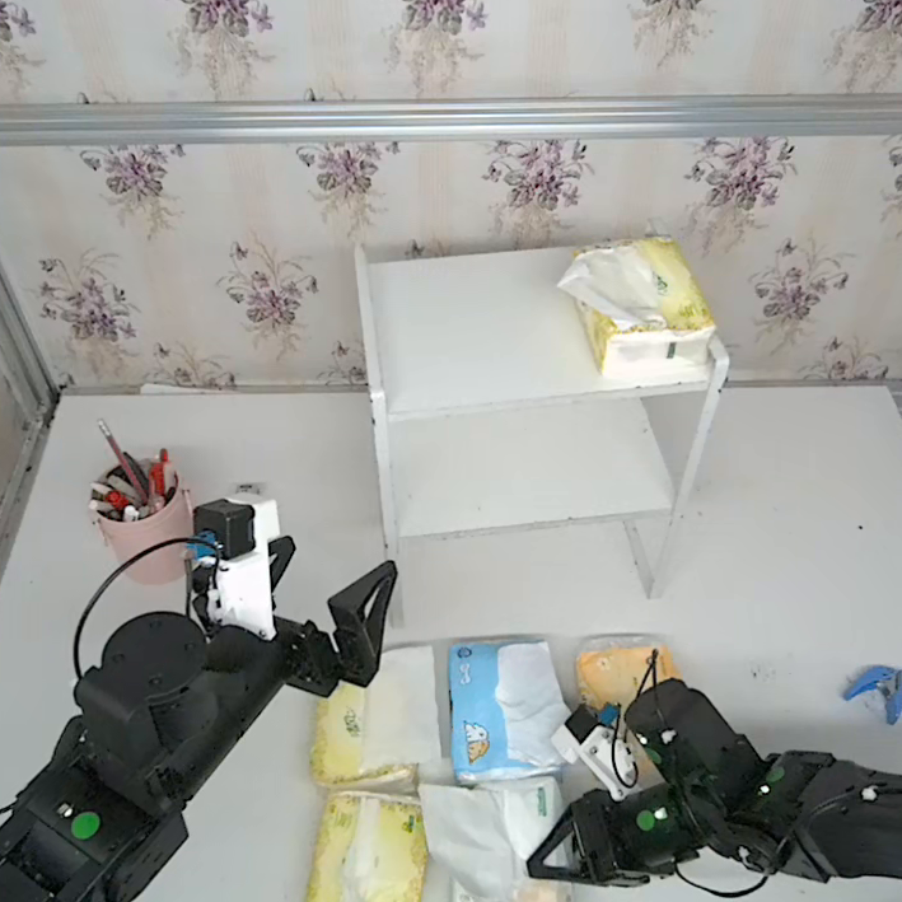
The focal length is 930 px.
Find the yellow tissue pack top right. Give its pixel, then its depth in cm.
(643, 308), 76.9 cm
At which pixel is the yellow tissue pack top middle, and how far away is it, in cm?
(368, 874), 79.0 cm
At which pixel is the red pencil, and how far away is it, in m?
(135, 473), 0.996 m
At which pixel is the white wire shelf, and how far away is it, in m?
(495, 415), 0.762 m
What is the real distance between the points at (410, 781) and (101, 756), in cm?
39.0
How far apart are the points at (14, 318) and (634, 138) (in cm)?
76.7
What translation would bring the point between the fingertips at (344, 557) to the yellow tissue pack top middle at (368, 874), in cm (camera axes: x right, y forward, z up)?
0.9, 9.6, -27.8
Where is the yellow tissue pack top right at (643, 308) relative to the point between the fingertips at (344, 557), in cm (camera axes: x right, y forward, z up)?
23.8, 7.5, 20.0
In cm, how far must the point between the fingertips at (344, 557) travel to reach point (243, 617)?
10.6
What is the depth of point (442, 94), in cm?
97.1
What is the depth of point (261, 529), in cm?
58.8
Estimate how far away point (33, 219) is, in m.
1.06
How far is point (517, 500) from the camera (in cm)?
90.1
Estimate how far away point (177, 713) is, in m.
0.51
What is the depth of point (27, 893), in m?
0.49
